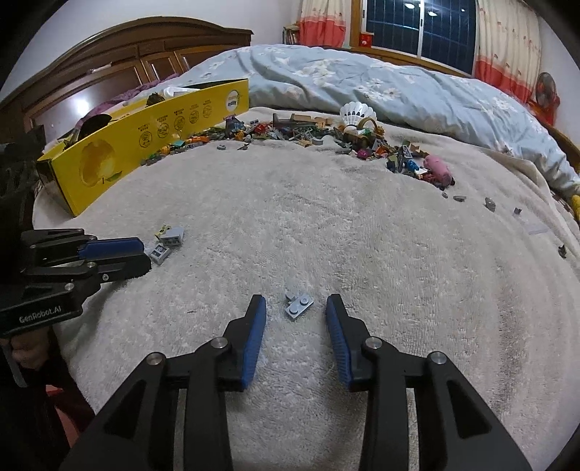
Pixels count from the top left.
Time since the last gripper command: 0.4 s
At what distance from the camera does the spot at pixel x=272, y=418 appear?
=> 7.7 cm
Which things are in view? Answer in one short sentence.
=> There are black gripper fingers, small toy-like pieces, a yellow box, a bed with a pale cover, a light blue bedspread, curtains and a window.
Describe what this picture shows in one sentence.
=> Black gripper fingers reach toward a tiny grey piece on a bed with a pale, fuzzy cover, with a heap of small colourful pieces and a yellow box further back.
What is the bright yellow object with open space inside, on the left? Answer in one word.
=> Box
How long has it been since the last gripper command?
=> 0.4 s
Estimate the distance between the camera and the point seen at x=298, y=306.
=> 11.7 cm
Given 7 cm, is the spot at pixel x=460, y=264 nearer the camera than that? Reply YES or NO.
=> NO
